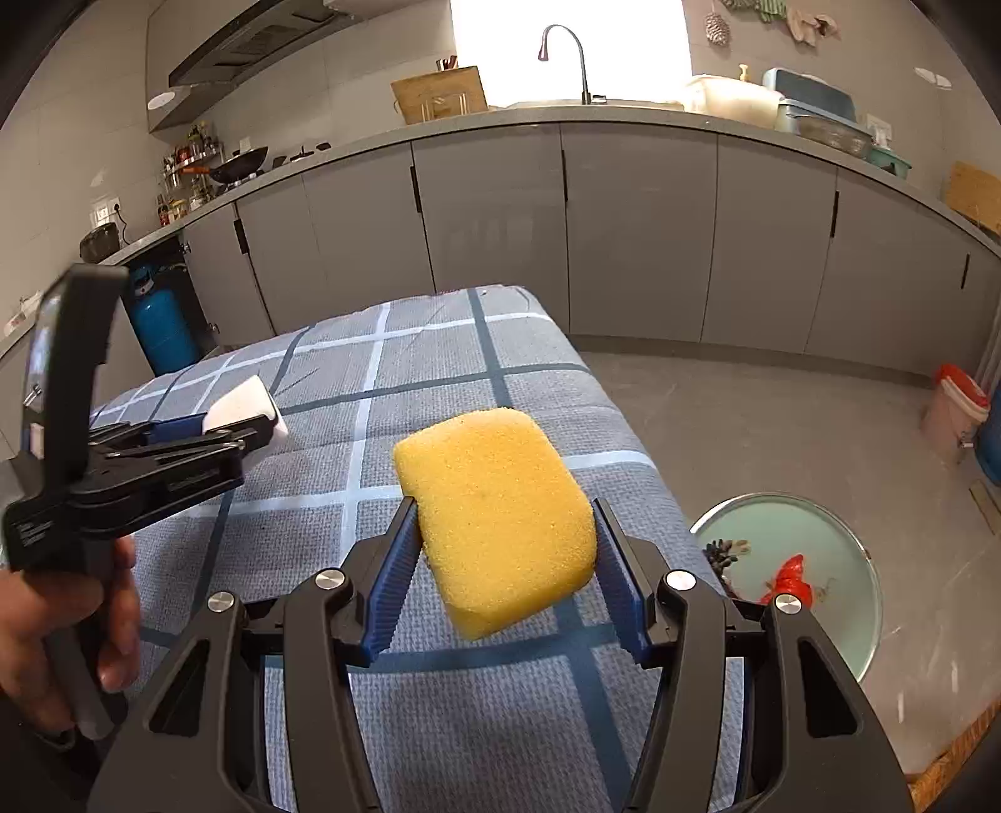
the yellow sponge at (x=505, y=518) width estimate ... 4.9 centimetres
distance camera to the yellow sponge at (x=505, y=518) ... 11.0 centimetres
